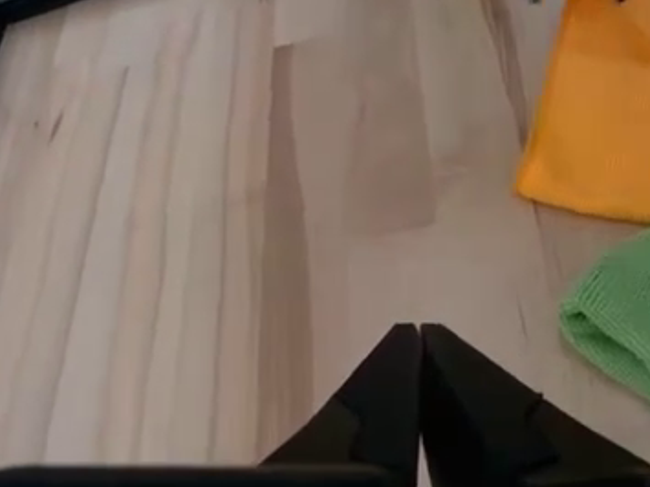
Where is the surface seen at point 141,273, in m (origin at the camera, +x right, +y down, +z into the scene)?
(-0.101, 0.017, 0.338)

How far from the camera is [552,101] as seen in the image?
0.289 m

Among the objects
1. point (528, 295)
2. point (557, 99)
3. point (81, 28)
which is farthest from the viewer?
point (81, 28)

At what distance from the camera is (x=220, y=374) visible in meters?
0.290

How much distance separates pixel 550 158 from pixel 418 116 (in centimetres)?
7.8

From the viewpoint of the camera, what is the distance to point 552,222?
0.266 m

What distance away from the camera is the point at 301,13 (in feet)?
1.302

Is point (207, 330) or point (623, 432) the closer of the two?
point (623, 432)

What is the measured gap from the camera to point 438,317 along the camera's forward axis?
0.869ft

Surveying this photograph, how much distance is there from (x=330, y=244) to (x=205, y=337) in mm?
78

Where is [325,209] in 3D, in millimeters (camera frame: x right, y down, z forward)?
(1, -18, 315)

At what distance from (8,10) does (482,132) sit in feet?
1.376

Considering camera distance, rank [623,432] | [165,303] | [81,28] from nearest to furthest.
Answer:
[623,432] < [165,303] < [81,28]

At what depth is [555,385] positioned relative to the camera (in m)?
0.233

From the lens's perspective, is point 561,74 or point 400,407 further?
point 561,74

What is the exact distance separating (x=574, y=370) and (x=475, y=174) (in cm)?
10.8

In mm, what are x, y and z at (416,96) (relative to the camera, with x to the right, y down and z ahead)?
(52, -82, 330)

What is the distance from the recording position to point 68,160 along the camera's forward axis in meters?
0.407

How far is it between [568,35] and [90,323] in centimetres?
29.8

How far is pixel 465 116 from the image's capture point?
0.312m

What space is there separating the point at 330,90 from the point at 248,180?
7.3 centimetres

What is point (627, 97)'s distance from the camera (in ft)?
0.909

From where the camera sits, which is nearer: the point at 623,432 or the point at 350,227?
the point at 623,432
